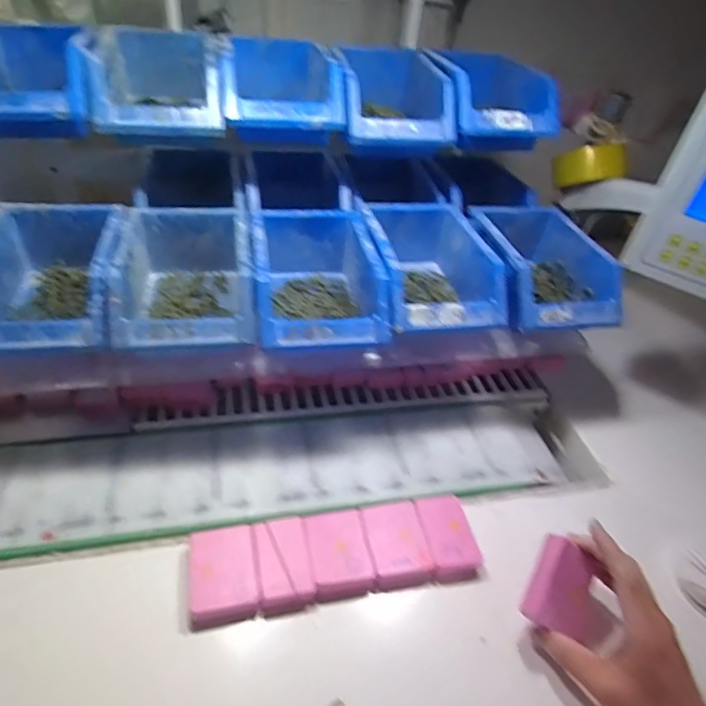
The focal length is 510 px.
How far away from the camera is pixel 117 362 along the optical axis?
46.9 centimetres

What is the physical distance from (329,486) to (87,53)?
0.482 m

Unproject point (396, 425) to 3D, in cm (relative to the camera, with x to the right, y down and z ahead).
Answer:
(4.9, 8.1, 57.7)

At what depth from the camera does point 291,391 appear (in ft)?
2.001

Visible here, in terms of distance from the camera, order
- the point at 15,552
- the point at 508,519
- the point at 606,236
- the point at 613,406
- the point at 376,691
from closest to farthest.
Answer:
the point at 376,691 < the point at 15,552 < the point at 508,519 < the point at 613,406 < the point at 606,236

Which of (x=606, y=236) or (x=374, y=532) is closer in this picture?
(x=374, y=532)

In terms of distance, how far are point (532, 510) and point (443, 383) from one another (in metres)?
0.189

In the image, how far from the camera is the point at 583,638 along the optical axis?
0.404 m

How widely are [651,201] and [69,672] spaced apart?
71.0 cm

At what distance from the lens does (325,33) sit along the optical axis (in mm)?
868

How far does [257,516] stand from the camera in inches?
18.56

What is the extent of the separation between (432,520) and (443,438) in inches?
4.59

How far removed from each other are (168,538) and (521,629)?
308 millimetres

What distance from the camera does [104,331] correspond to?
44.0 centimetres

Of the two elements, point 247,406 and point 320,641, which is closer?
point 320,641

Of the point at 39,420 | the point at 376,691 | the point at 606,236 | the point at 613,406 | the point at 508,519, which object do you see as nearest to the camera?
the point at 376,691

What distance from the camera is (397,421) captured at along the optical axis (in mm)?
583

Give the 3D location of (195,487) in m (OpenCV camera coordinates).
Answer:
(-0.150, 0.128, 0.488)

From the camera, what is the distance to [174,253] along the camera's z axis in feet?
1.893

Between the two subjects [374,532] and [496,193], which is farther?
[496,193]

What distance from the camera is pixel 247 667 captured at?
0.385 m

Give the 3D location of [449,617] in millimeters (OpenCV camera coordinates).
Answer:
(79, 218, 423)

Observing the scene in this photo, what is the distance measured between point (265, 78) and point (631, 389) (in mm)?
606
